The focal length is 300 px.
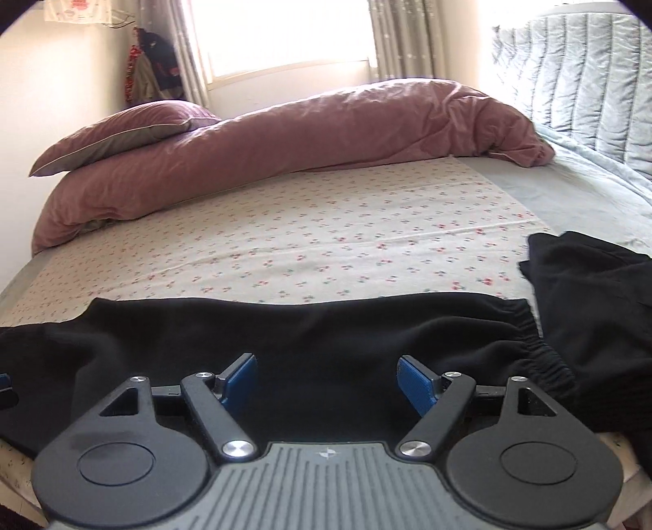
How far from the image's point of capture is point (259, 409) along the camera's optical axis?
210mm

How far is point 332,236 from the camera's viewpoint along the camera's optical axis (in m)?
0.436

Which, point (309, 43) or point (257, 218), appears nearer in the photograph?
point (257, 218)

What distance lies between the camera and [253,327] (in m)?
0.275

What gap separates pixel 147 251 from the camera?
1.677 feet

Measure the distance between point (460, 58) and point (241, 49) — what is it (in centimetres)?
172.3

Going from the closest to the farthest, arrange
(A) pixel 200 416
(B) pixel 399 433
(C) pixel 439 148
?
(A) pixel 200 416 → (B) pixel 399 433 → (C) pixel 439 148

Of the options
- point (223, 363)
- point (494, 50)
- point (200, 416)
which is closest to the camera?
point (200, 416)

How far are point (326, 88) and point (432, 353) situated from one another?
2.425 m

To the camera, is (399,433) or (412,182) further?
(412,182)

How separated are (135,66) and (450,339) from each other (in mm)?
2739

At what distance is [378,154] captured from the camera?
0.693m

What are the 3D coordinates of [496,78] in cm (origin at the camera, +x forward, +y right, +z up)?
(111.3, 85.0, 106.8)

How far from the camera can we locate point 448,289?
0.310 metres

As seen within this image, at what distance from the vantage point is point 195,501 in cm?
3.9

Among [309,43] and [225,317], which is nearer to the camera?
[225,317]

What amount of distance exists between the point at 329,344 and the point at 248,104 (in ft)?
8.120

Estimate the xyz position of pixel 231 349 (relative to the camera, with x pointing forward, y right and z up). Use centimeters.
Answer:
(26.4, -9.2, -5.9)

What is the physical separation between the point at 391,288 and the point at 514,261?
170 millimetres

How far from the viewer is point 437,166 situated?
2.109 ft

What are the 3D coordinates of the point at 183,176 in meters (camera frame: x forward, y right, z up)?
(0.631, -0.356, 0.260)

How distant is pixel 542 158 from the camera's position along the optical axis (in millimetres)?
605

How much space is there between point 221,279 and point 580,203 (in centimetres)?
68.3
